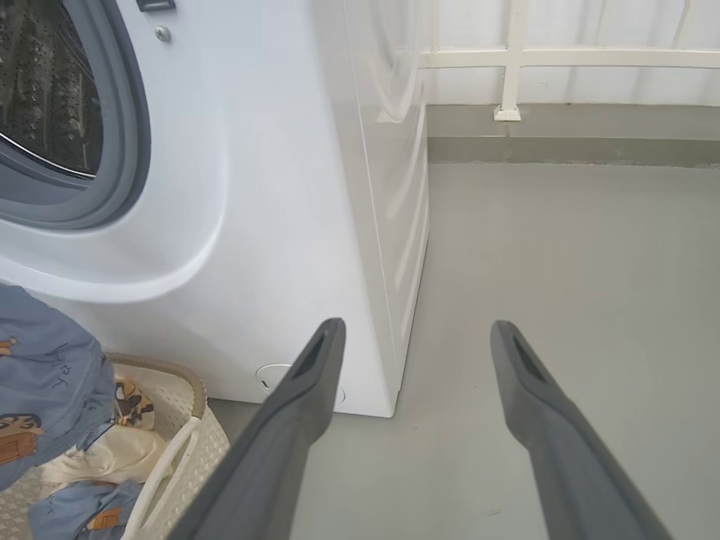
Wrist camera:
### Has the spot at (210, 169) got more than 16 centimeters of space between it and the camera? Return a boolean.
true

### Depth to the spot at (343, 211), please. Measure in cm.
~26 centimeters

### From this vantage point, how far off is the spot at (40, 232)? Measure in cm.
~38 centimeters

